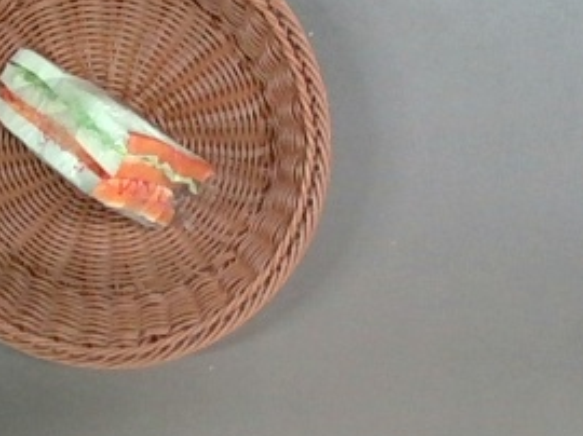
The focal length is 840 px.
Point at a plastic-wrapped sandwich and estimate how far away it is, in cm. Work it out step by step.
Position in the image: (93, 141)
Edges: (67, 180), (119, 104)
Size in the image = sqrt((119 - 67)^2 + (180 - 104)^2) = 92 px
Physical size: about 5.4 cm
Depth = focal length * physical size / size in the image = 840 * 5.4 / 92 = 49.3 cm
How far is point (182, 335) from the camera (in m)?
0.557
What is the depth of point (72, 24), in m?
0.563
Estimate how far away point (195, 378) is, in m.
0.617
